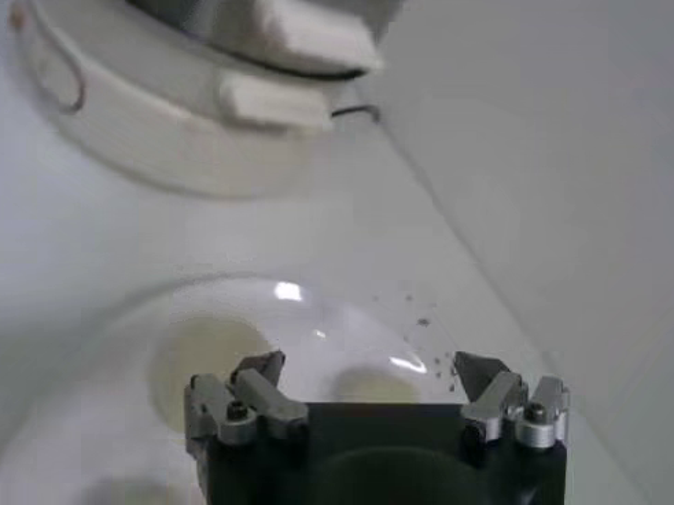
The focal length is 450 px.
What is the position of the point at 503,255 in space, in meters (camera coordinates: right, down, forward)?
(0.204, 0.004, 0.544)

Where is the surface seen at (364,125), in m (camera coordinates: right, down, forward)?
(0.040, -0.184, 0.651)

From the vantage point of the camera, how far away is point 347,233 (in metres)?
0.481

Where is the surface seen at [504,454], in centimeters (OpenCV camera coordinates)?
(5.3, 6.4, 14.0)

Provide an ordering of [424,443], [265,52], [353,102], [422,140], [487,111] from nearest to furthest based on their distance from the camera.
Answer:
[424,443] < [265,52] < [487,111] < [422,140] < [353,102]

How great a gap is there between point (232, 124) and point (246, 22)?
0.085 metres

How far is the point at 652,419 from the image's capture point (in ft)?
1.435

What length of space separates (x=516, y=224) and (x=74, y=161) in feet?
1.501

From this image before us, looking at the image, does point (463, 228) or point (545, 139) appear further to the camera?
point (463, 228)

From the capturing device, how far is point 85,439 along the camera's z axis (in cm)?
24.9

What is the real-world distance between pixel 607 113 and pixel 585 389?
294 mm

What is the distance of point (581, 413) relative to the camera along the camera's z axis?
0.481 m

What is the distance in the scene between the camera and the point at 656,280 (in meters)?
0.421

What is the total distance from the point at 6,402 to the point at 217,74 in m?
0.238

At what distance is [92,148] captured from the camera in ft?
1.221

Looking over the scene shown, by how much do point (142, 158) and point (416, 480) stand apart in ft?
1.095

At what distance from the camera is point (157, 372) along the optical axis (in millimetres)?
291

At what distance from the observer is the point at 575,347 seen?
489 millimetres

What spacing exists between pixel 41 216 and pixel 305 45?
0.750ft

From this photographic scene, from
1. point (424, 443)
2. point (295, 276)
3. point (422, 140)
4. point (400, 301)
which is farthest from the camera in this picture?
point (422, 140)

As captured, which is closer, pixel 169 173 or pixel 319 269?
pixel 169 173

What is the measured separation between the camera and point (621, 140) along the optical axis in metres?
0.434

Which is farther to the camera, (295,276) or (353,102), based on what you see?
(353,102)
